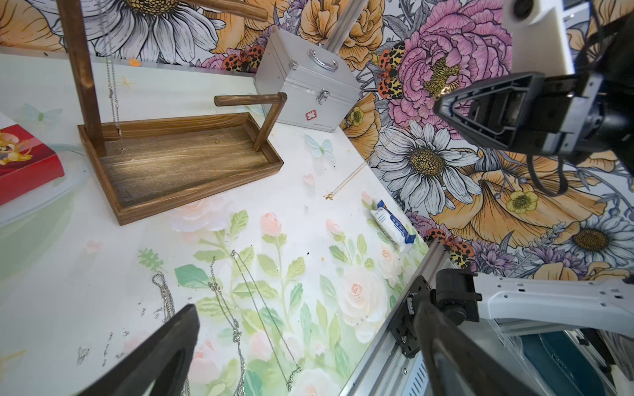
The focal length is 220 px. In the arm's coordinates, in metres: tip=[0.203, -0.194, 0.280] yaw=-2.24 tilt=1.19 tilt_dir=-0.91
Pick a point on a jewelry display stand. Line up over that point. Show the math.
Jewelry display stand: at (186, 158)
Spot straight below the gripper: (200, 354)
Offset right in the image ≈ -0.104 m
Offset up in the image ≈ 0.286 m
Image right, in the arm's axes = (cos(yaw), sin(yaw)) = (cos(-2.24), sin(-2.24)) = (-0.620, -0.784)
Image up, in the arm's axes = (-sin(yaw), cos(yaw)) = (0.784, -0.620)
Move = offset right * image right + offset up * image up = -0.104 * (-0.620, -0.784) + 0.286 * (0.784, -0.620) = (0.289, -0.096) m
Goal = tip + move = (0.203, -0.194) + (0.289, -0.096) = (0.492, -0.290) m
Distance to move = sqrt(0.289^2 + (-0.096)^2) = 0.305 m
Lined up before the move (within 0.02 m)? 0.305 >= 0.02, so no
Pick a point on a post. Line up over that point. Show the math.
Post: at (71, 15)
Spot straight below the gripper: (200, 354)
Offset right in the image ≈ -0.216 m
Offset up in the image ≈ 0.242 m
Image right, in the arm's axes = (cos(yaw), sin(yaw)) = (cos(-2.24), sin(-2.24)) = (-0.620, -0.784)
Image up, in the arm's axes = (-sin(yaw), cos(yaw)) = (0.784, -0.620)
Move = offset right * image right + offset up * image up = -0.216 * (-0.620, -0.784) + 0.242 * (0.784, -0.620) = (0.324, 0.019) m
Goal = tip + move = (0.203, -0.194) + (0.324, 0.019) = (0.527, -0.175) m
Distance to move = sqrt(0.324^2 + 0.019^2) = 0.325 m
Lined up before the move (within 0.02 m)? 0.325 >= 0.02, so no
